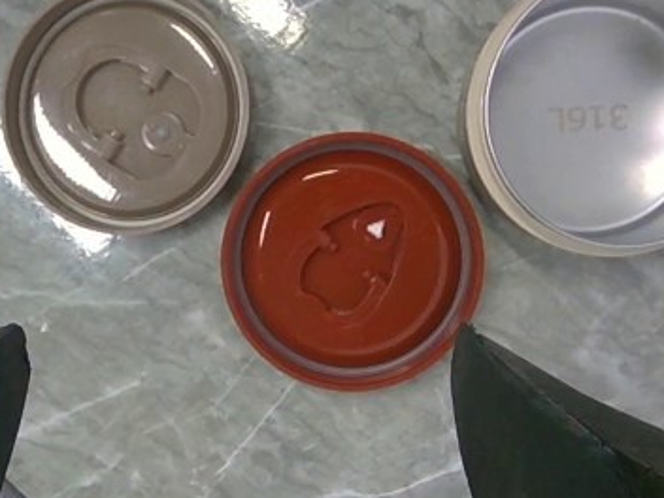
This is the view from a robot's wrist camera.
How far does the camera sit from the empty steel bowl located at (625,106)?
Looks like 0.341 metres.
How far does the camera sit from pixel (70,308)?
Looks like 0.357 metres.
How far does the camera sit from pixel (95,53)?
Looks like 0.339 metres.
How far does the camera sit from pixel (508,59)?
Looks like 0.337 metres.
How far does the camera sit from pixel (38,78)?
Looks like 0.339 metres.
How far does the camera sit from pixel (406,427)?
Looks like 0.361 metres.
